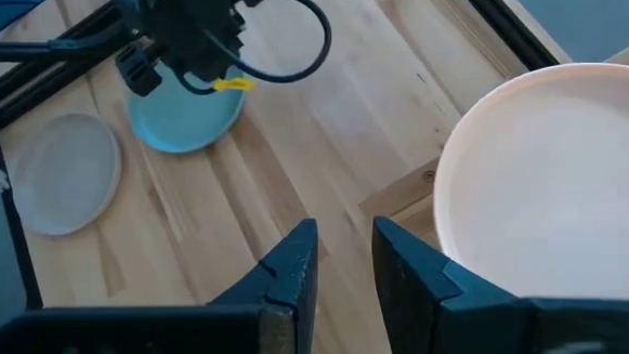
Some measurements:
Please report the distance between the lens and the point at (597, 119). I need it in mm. 227 mm
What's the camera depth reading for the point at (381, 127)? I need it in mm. 445 mm
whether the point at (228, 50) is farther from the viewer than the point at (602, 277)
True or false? true
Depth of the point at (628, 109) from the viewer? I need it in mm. 223 mm
